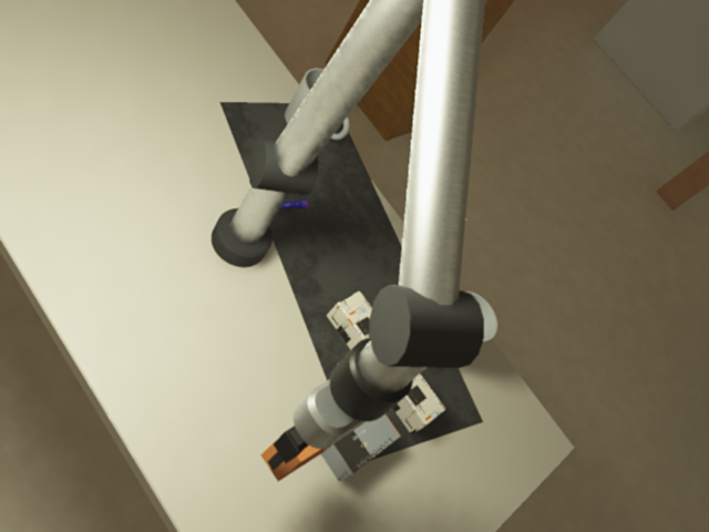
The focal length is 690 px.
Does the point at (362, 3) appear closer to the camera than the box near (359, 447) in this picture?
no
Does the point at (547, 255) appear closer to the camera than the point at (81, 1) in this picture?
no
Does the point at (472, 267) appear closer to the camera than the point at (28, 134) in this picture?
no
Does the point at (339, 433) appear closer to the camera than the point at (609, 454) in this picture?
yes
Not the pixel distance, the real one: how far is the point at (28, 134) from the box near (359, 447)? I need it in feet.
1.9
Can you measure the point at (609, 454) to the point at (81, 1)? I need it in feet.
6.6
